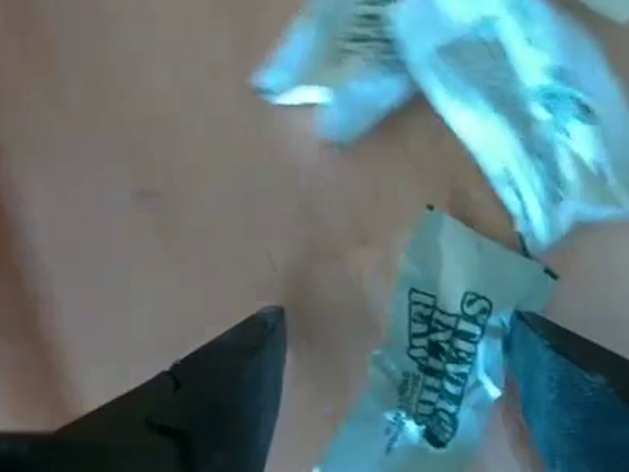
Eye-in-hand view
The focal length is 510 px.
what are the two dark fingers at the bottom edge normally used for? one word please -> gripping
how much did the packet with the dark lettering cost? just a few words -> can't tell from the photo
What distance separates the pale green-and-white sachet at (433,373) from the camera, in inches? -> 4.1 in
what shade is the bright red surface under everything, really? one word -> brown
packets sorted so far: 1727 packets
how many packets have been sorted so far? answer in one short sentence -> 1727 packets have been sorted so far.
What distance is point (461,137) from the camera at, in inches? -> 4.2 in
